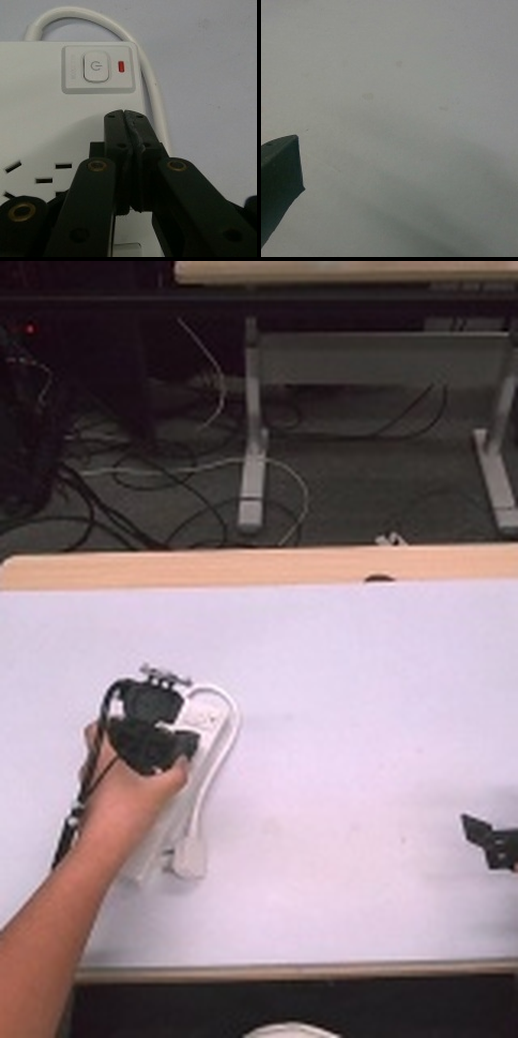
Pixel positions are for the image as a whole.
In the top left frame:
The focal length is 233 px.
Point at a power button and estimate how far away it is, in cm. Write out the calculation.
Location: (95, 68)
Edge pixels: (83, 66), (108, 66)
Span in the image = 108 − 83 = 25 px
Physical span ≈ 1.3 cm
Depth = focal length × physical span ÷ span in the image = 233 × 1.3 ÷ 25 = 12.1 cm
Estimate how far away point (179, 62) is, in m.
0.159
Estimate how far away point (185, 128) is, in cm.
14.5
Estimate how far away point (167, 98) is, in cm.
15.0
